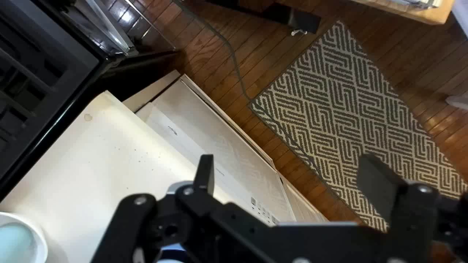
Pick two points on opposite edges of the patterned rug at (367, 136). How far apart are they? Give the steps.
Real span ≈ 57.7 cm
Opposite edges: (322, 178), (404, 103)
Span in the image = √((404 - 322)² + (178 - 103)²) = 111 px
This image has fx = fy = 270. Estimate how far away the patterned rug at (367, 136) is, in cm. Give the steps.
Depth = focal length · real span / span in the image = 270 · 57.7 / 111 = 140.4 cm
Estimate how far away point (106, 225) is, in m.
0.495
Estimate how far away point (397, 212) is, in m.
0.094
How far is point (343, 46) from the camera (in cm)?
129.3
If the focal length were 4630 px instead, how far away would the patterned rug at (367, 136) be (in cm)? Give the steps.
Depth = focal length · real span / span in the image = 4630 · 57.7 / 111 = 2406.8 cm
